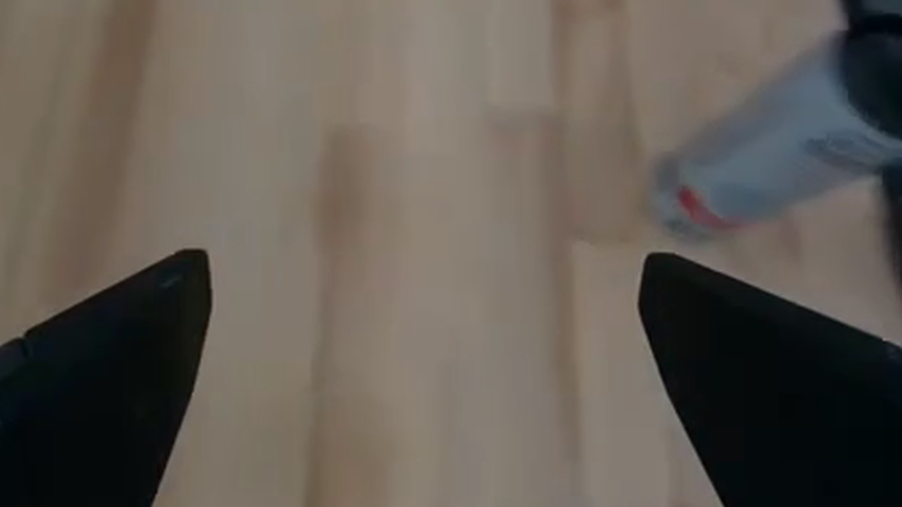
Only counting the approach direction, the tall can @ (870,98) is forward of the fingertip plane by 16 cm.
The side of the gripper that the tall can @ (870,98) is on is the right.
